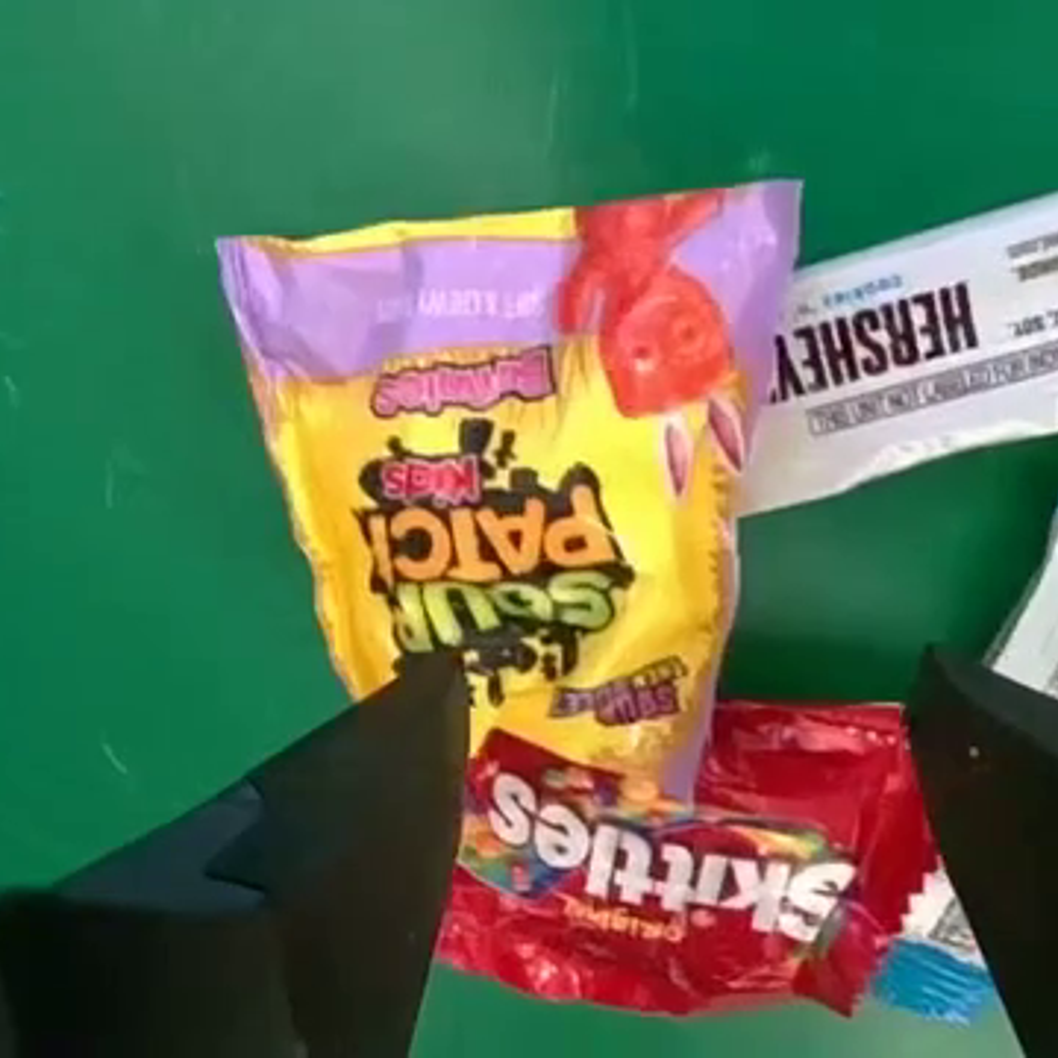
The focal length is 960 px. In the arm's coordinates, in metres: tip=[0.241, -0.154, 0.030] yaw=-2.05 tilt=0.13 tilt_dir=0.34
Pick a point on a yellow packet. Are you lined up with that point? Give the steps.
Yellow packet: pixel (518, 533)
Spot straight below the gripper: (704, 639)
Error right in the image ≈ -0.024 m
Error up in the image ≈ 0.014 m
Image right, in the arm's axes = (cos(yaw), sin(yaw)) = (cos(-2.05), sin(-2.05)) = (-0.461, -0.887)
Image up, in the arm's axes = (-sin(yaw), cos(yaw)) = (0.887, -0.461)
Move = error right × image right + error up × image up = -0.024 × (-0.461, -0.887) + 0.014 × (0.887, -0.461) = (0.023, 0.015) m
Goal = tip + move = (0.241, -0.154) + (0.023, 0.015) = (0.264, -0.139) m
Length of the move = √(0.023² + 0.015²) = 0.027 m
Lined up (within 0.02 m)? 0.027 ≥ 0.02, so no
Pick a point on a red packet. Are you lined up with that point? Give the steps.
Red packet: pixel (686, 868)
Spot straight below the gripper: (704, 639)
Error right in the image ≈ -0.002 m
Error up in the image ≈ -0.040 m
Image right, in the arm's axes = (cos(yaw), sin(yaw)) = (cos(-2.05), sin(-2.05)) = (-0.461, -0.887)
Image up, in the arm's axes = (-sin(yaw), cos(yaw)) = (0.887, -0.461)
Move = error right × image right + error up × image up = -0.002 × (-0.461, -0.887) + (-0.040) × (0.887, -0.461) = (-0.035, 0.020) m
Goal = tip + move = (0.241, -0.154) + (-0.035, 0.020) = (0.206, -0.134) m
Length of the move = √((-0.035)² + 0.020²) = 0.040 m
Lined up (within 0.02 m)? 0.040 ≥ 0.02, so no
